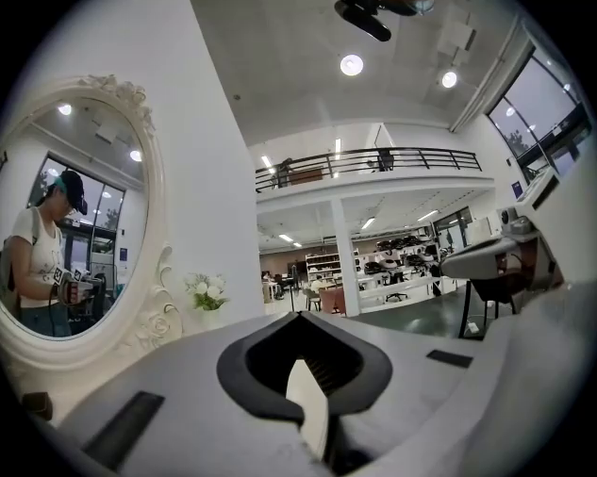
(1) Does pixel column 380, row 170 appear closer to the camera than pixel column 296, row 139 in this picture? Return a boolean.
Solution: true
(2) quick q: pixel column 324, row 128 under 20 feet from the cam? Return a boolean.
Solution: true
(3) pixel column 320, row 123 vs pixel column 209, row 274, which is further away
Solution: pixel column 320, row 123
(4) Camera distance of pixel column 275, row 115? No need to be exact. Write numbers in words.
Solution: ten feet
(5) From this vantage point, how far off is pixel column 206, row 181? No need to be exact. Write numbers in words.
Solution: two feet
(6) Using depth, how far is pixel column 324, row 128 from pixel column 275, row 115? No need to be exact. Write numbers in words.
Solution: five feet
